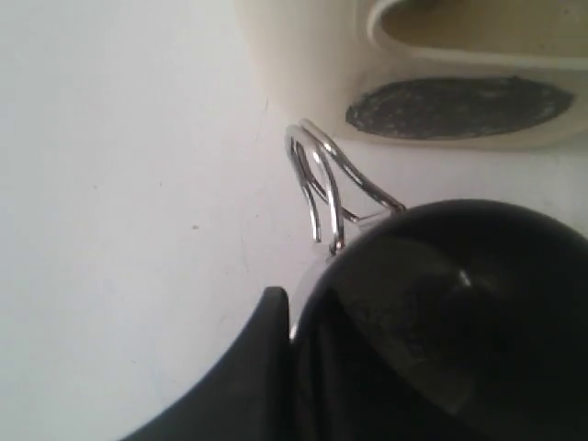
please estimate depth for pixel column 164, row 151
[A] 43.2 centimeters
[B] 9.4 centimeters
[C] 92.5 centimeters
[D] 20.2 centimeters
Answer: D
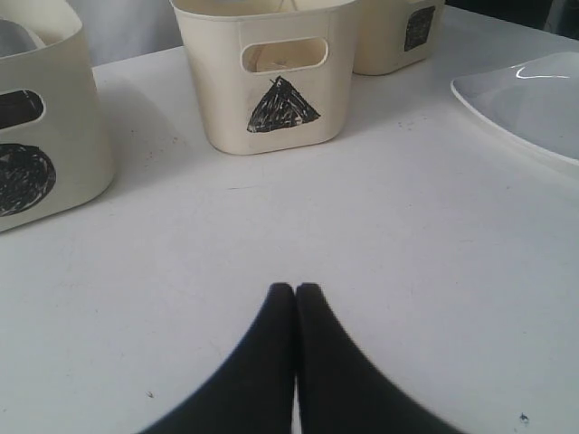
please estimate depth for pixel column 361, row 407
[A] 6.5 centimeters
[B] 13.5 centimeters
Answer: A
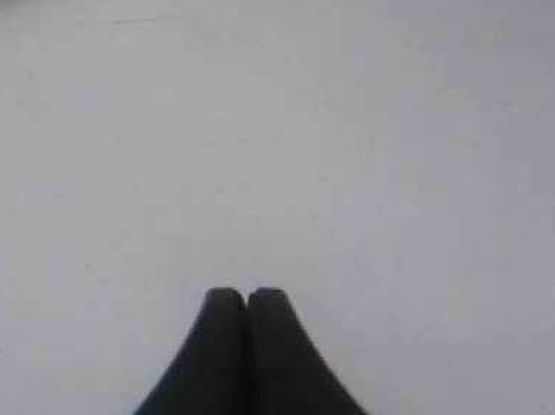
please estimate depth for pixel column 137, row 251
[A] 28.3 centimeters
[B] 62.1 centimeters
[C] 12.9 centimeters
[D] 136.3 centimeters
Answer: A
